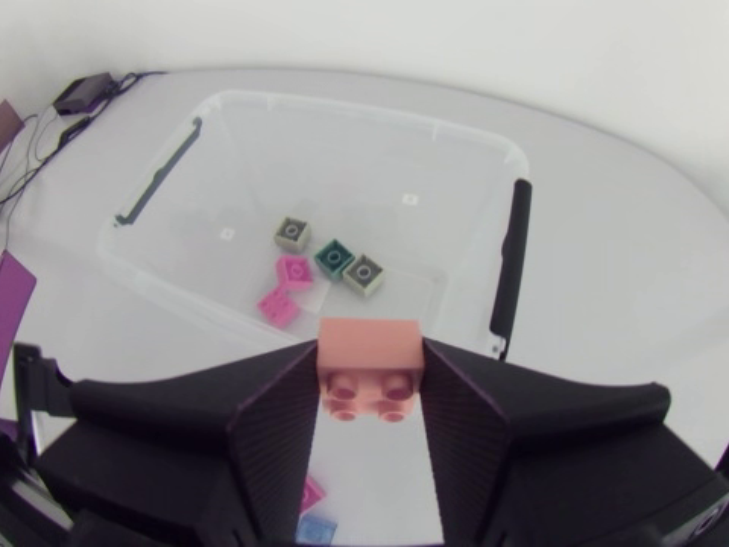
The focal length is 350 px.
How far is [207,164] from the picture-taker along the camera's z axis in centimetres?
29.8

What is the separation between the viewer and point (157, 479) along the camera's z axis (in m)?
0.033

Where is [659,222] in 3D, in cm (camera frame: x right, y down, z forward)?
(44.9, -7.1, 37.9)

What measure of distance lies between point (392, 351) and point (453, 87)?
565 millimetres

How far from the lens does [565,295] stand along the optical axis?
13.65 inches

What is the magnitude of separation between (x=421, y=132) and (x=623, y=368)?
0.337m

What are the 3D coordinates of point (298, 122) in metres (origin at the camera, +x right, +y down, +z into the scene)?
(-0.057, -0.127, 0.269)

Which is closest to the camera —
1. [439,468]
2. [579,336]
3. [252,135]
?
[439,468]

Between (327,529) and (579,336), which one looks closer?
(327,529)

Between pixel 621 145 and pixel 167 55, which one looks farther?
pixel 167 55

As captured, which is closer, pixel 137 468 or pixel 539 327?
pixel 137 468

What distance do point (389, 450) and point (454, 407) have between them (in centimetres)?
26.5

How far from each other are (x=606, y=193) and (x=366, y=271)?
37.4 cm

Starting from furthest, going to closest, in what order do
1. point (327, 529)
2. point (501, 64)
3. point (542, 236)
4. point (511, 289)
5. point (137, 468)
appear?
point (501, 64) > point (542, 236) > point (327, 529) > point (511, 289) > point (137, 468)

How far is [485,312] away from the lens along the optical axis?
179 millimetres

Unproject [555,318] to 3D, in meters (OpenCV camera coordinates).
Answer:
(0.208, 0.051, 0.337)

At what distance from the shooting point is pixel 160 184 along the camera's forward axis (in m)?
0.252

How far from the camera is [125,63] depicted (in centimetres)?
63.7

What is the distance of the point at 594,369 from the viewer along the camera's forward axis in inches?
12.07

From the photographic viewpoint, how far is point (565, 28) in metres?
0.347

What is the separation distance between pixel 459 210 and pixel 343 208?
0.121m

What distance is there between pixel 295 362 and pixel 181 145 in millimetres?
268

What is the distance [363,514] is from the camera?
267 mm
